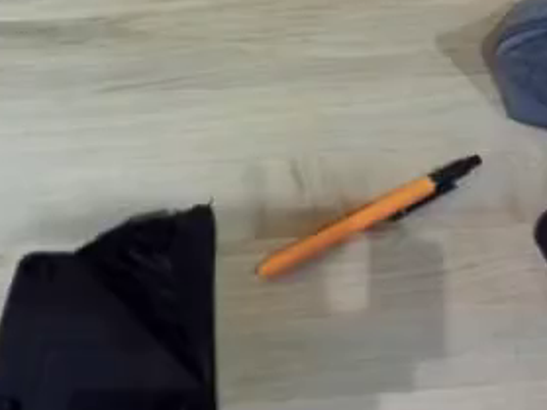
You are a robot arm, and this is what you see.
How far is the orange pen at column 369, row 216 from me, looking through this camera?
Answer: 42 cm.
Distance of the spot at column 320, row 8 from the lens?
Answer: 44 cm.
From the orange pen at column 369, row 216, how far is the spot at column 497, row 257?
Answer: 8 cm.
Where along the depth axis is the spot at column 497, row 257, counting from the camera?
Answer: 43 cm.
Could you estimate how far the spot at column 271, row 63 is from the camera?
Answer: 43 cm.
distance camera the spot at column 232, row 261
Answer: 41 cm.
